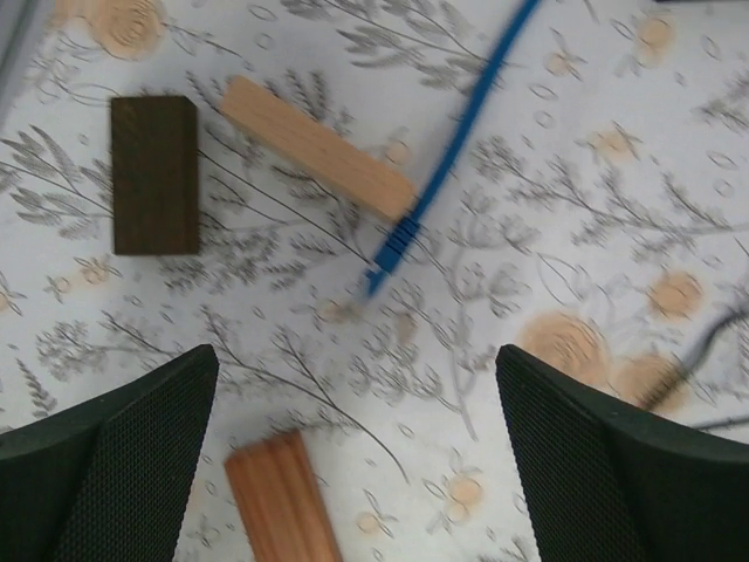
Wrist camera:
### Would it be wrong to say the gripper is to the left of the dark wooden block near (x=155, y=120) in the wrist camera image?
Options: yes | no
yes

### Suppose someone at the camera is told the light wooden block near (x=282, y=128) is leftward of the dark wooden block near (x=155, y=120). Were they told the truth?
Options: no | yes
no

